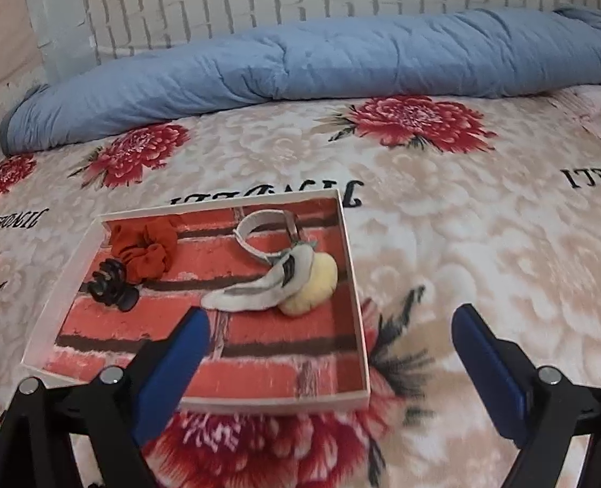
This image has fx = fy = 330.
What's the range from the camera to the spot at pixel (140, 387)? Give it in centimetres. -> about 7.4 centimetres
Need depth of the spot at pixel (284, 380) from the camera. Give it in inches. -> about 9.6 inches
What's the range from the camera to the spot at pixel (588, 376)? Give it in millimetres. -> about 180 millimetres
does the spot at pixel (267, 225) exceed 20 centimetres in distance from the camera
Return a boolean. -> true
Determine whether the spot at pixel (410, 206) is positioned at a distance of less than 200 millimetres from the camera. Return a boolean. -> false
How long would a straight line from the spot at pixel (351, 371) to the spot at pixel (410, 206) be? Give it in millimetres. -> about 212 millimetres
